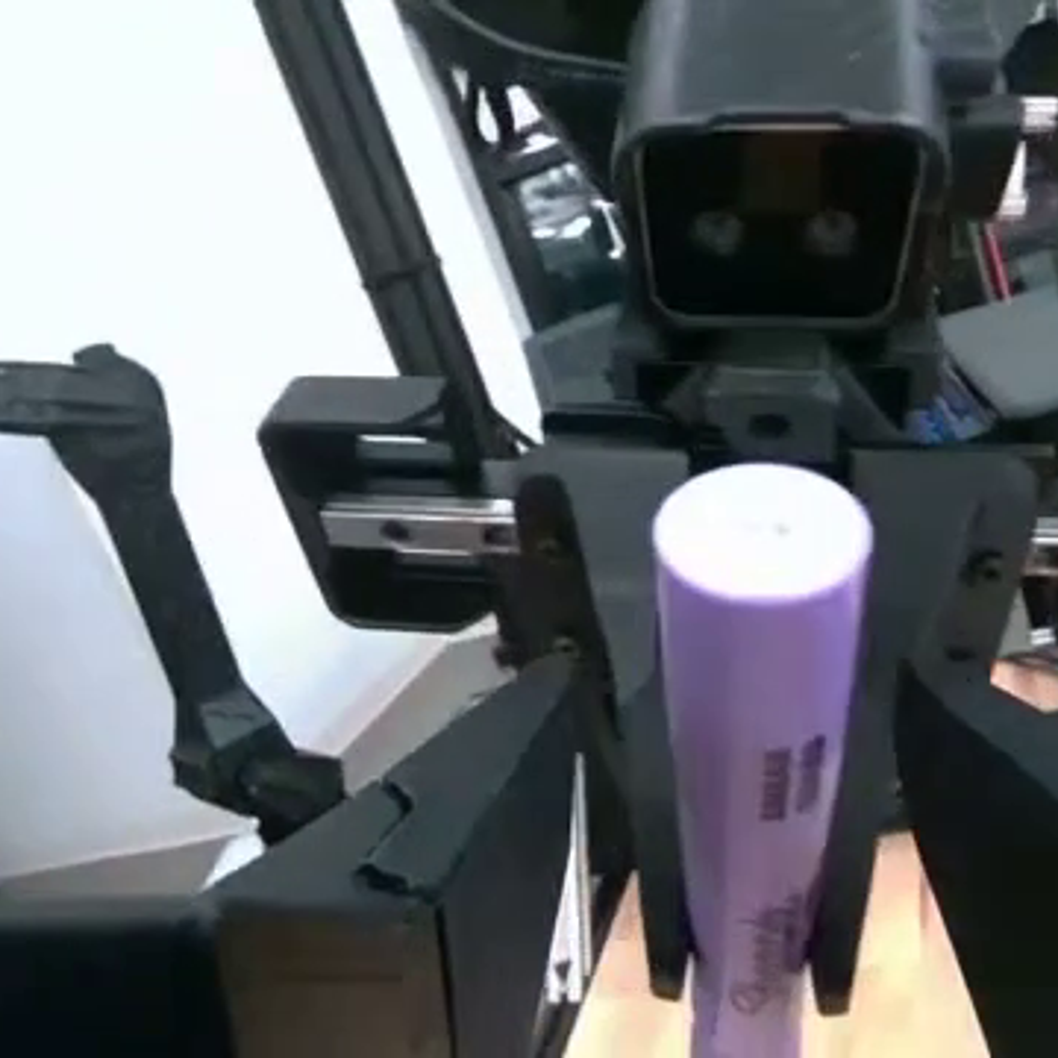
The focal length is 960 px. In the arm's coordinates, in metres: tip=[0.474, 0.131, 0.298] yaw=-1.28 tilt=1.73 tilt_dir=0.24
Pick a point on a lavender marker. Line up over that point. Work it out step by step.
Lavender marker: at (759, 530)
Going straight down, the gripper lands at: (817, 895)
Gap right in the image ≈ 0.006 m (as if seen from straight overhead; perspective puts the point's pixel left of the landing spot)
Gap up in the image ≈ -0.022 m (as if seen from straight overhead; perspective puts the point's pixel above the landing spot)
Image right, in the arm's axes = (cos(yaw), sin(yaw)) = (cos(-1.28), sin(-1.28)) = (0.287, -0.958)
Image up, in the arm's axes = (-sin(yaw), cos(yaw)) = (0.958, 0.287)
Move = gap right × image right + gap up × image up = 0.006 × (0.287, -0.958) + (-0.022) × (0.958, 0.287) = (-0.019, -0.012) m
New position = tip + move = (0.474, 0.131) + (-0.019, -0.012) = (0.455, 0.119) m
Length of the move = √((-0.019)² + (-0.012)²) = 0.022 m
Lined up already (within 0.02 m)? 0.022 ≥ 0.02, so no
